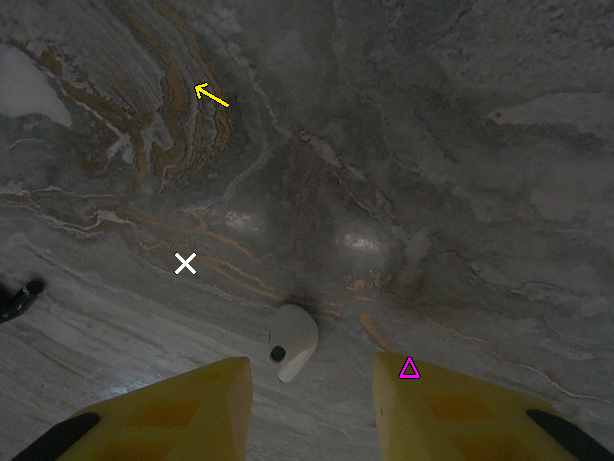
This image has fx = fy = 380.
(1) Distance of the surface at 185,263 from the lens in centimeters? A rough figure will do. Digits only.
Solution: 11
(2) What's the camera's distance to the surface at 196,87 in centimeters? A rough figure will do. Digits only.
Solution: 8
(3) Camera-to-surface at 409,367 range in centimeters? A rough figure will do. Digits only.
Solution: 8
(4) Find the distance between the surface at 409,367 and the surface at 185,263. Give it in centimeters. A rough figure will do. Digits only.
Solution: 7
